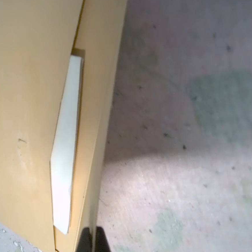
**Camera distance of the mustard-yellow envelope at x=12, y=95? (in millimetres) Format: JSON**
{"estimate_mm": 127}

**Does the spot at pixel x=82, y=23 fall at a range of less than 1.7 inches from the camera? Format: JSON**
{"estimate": false}

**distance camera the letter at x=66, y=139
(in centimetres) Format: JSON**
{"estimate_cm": 12.4}

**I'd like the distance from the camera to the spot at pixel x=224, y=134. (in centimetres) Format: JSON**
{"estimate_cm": 10.6}

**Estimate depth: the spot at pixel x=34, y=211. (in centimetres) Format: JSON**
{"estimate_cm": 15.9}

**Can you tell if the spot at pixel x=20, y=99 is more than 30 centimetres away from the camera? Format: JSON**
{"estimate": false}

